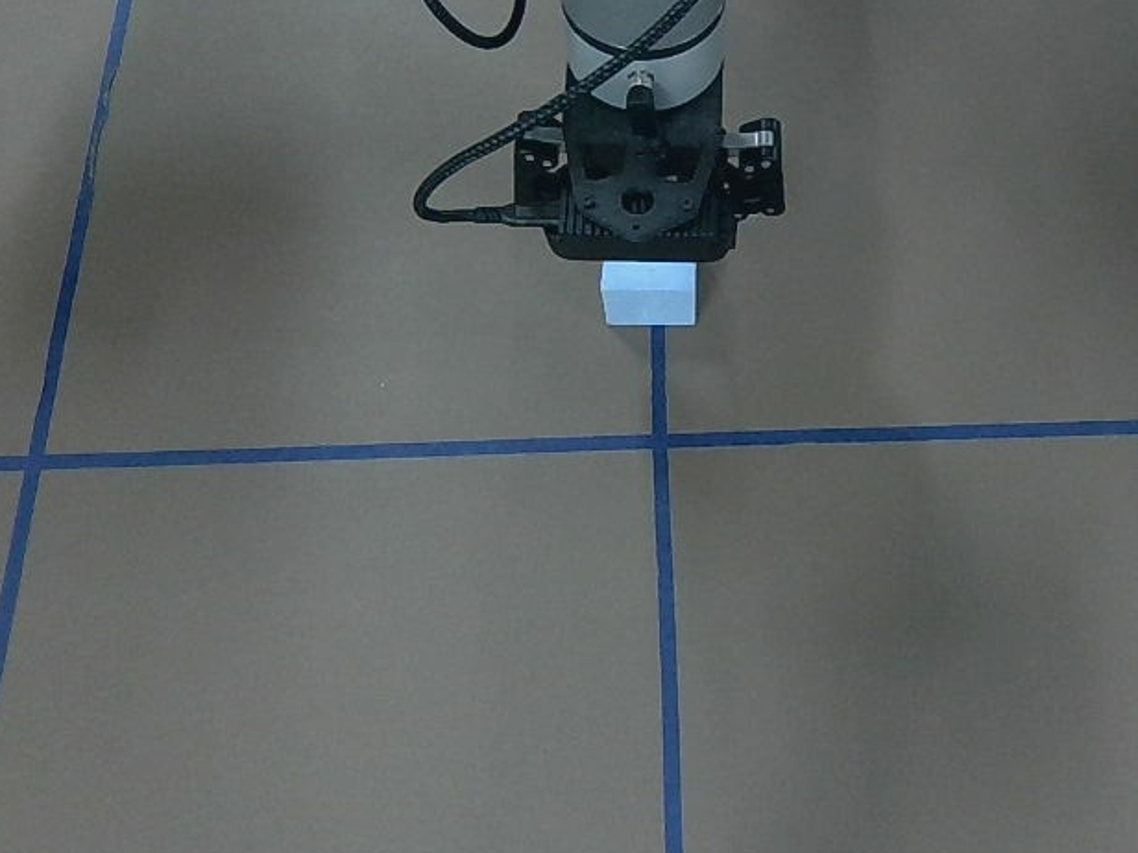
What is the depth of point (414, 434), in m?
0.828
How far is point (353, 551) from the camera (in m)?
0.798
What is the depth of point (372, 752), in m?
0.750
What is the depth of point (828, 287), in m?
0.888
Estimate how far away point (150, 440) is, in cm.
81.8
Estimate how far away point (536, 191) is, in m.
0.700
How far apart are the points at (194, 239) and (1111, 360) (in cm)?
63.6
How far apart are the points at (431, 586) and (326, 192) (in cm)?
29.1
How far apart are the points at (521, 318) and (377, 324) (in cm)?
9.6
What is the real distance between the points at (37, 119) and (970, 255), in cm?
67.2
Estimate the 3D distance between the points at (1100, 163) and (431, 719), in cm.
59.3
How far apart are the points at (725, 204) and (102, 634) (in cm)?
45.8
